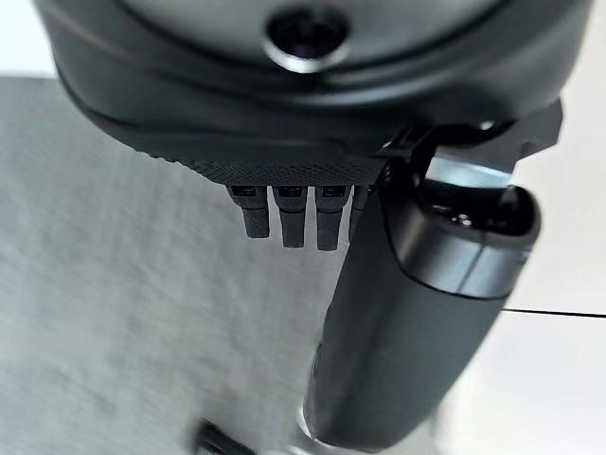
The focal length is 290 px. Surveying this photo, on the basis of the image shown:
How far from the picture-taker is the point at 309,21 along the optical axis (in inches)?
1.65

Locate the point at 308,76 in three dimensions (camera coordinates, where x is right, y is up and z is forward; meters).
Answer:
(-0.001, 0.027, 0.047)

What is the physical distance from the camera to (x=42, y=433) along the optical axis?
486mm

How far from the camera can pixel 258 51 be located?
45 mm

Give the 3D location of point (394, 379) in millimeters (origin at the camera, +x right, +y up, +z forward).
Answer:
(18, -34, 69)

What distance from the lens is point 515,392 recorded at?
0.396 meters

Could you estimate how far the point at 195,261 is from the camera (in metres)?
0.539

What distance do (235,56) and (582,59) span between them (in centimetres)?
52.5

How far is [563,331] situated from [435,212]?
1.353ft

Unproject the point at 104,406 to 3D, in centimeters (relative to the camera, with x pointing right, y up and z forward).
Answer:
(-37.5, -29.7, 50.1)

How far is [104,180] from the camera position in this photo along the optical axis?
1.761 ft

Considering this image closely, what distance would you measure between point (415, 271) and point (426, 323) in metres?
0.012

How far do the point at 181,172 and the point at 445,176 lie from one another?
58.5cm

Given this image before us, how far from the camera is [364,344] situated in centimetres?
6.9

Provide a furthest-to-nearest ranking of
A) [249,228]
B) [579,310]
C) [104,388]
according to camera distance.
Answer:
[104,388], [579,310], [249,228]

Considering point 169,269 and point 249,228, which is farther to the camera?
point 169,269

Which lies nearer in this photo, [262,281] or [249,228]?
[249,228]

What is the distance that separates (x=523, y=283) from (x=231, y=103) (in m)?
0.490

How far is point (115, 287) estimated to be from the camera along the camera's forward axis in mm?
522

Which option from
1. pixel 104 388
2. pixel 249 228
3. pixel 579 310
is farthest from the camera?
pixel 104 388

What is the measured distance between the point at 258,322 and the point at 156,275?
20.6 cm

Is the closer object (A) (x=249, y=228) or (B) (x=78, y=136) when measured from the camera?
(A) (x=249, y=228)

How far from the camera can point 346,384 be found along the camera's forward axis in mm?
77
